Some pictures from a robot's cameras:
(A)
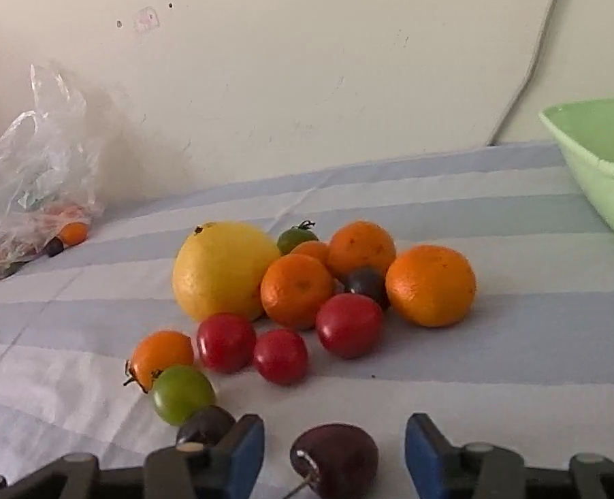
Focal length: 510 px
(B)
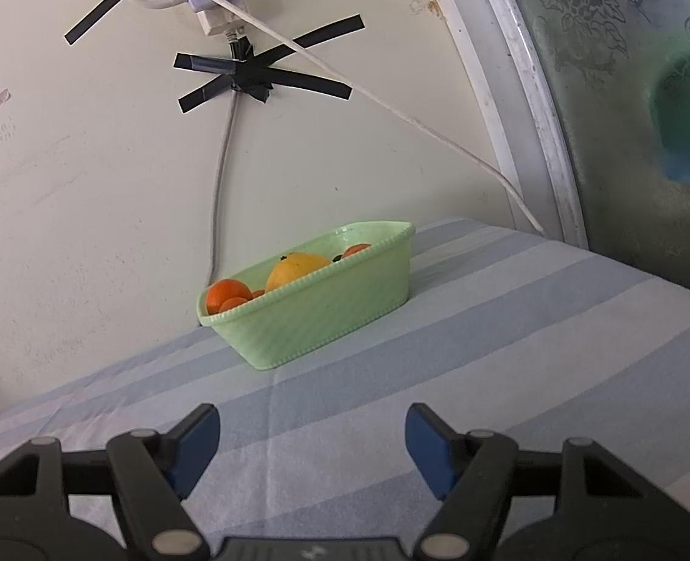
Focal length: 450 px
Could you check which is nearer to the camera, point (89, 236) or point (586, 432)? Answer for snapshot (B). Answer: point (586, 432)
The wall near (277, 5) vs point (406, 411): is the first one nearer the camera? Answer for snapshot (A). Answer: nope
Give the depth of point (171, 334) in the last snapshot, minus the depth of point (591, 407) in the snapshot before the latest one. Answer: 386 mm
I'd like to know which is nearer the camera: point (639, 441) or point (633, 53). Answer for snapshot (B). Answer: point (639, 441)
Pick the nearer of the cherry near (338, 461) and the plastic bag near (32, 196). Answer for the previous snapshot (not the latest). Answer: the cherry
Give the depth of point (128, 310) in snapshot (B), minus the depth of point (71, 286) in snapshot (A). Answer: 78 mm
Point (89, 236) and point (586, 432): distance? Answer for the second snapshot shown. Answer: about 547 mm
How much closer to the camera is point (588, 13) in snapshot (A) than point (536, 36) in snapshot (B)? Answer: 60 mm
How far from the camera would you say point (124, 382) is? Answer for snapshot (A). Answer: about 275 mm
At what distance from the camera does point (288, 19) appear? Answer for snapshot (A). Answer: about 462 mm
